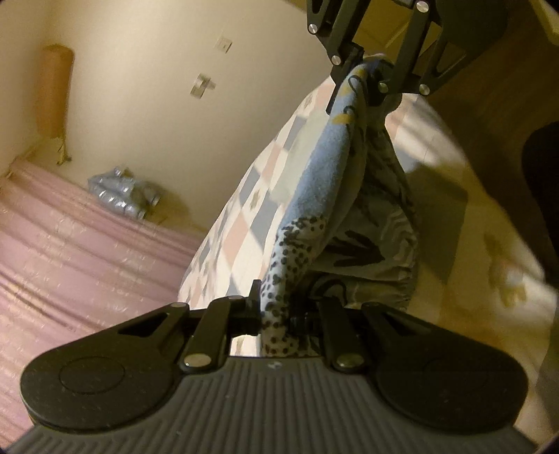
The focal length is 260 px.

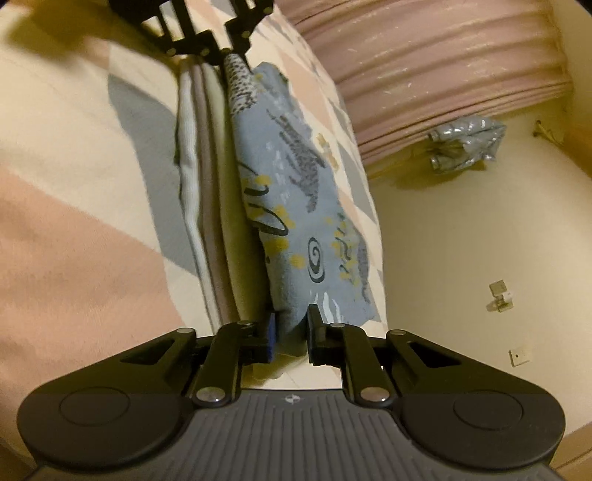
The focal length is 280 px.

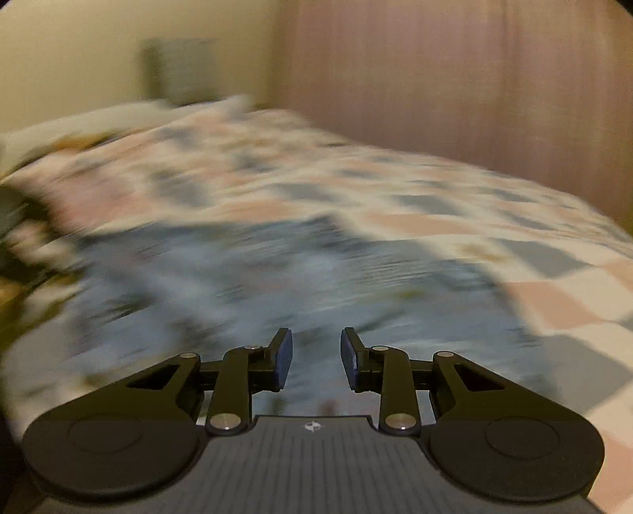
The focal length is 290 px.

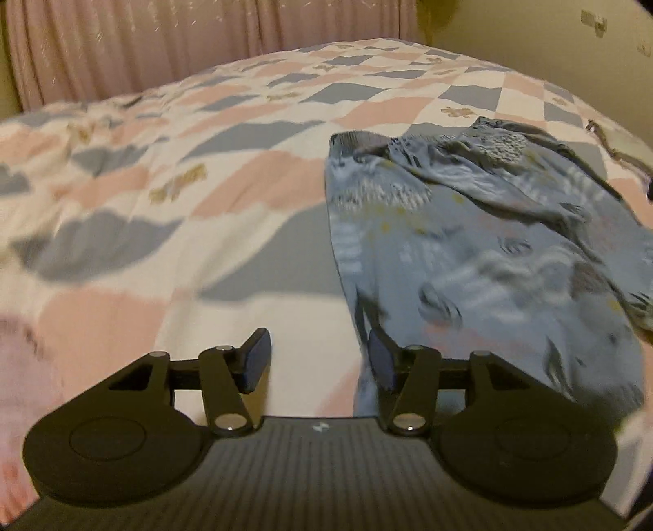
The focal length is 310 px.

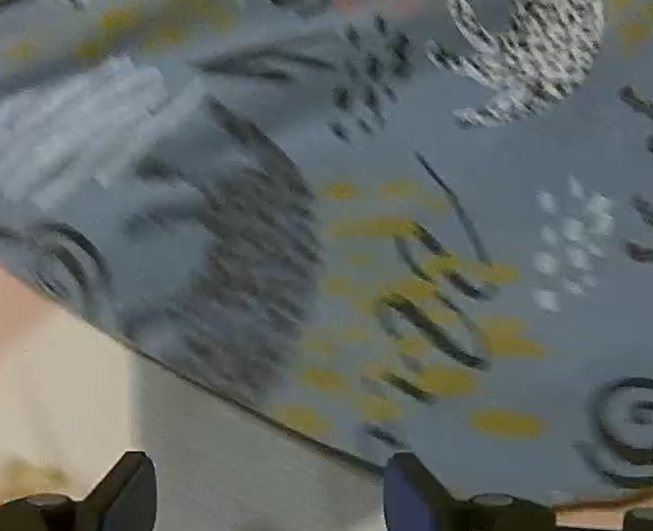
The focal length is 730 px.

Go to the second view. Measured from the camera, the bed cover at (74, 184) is nine centimetres away.
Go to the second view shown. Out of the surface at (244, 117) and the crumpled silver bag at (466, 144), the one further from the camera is the crumpled silver bag at (466, 144).
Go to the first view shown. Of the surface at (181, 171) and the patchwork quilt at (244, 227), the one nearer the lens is the patchwork quilt at (244, 227).
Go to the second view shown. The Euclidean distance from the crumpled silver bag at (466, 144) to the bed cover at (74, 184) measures one hundred ninety-five centimetres.
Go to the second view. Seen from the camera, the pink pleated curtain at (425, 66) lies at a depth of one hundred forty-six centimetres.
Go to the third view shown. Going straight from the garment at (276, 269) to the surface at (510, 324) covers twenty-five centimetres.
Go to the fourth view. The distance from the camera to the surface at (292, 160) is thirty-five centimetres.
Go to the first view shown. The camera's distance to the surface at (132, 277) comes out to one hundred eighty-nine centimetres.
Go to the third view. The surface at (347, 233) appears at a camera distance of forty-one centimetres.
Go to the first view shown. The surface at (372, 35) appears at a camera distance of one hundred twelve centimetres.
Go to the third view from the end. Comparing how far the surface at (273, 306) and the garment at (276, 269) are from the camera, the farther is the garment at (276, 269).
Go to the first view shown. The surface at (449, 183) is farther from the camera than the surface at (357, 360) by eighteen centimetres.
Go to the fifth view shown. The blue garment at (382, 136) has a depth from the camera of twenty-four centimetres.
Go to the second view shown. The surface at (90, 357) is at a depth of eight centimetres.
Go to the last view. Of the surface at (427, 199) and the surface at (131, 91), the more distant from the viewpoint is the surface at (131, 91).
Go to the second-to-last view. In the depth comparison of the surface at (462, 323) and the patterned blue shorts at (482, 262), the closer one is the surface at (462, 323).
